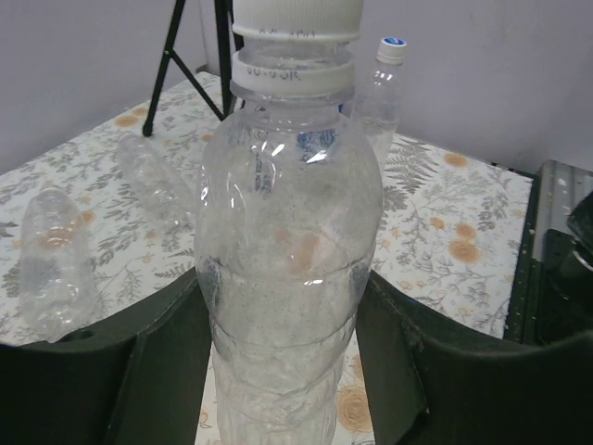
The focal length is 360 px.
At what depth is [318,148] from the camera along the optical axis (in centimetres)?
8.8

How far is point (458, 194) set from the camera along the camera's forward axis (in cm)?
56.1

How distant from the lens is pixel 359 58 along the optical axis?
67.9 cm

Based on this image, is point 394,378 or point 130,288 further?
point 130,288

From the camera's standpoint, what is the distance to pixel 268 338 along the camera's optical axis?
0.104 meters

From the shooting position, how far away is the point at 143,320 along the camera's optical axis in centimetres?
8.5

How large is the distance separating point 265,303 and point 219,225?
0.024 m

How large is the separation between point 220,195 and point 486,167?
63.7 centimetres

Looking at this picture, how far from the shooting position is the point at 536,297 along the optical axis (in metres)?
0.426

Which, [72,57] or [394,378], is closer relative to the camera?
[394,378]

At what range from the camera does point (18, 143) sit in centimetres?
56.4

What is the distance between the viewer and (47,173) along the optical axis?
550mm

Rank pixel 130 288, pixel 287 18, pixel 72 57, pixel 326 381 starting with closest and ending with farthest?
pixel 287 18
pixel 326 381
pixel 130 288
pixel 72 57

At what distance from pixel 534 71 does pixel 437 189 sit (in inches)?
9.36

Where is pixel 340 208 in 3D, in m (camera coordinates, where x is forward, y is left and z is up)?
(0.094, -0.013, 0.005)

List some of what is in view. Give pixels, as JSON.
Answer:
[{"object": "clear bottle", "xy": [287, 260]}]

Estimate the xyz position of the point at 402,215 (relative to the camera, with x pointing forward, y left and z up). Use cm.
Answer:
(52.2, -16.3, 1.5)

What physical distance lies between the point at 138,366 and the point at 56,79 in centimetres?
67.3
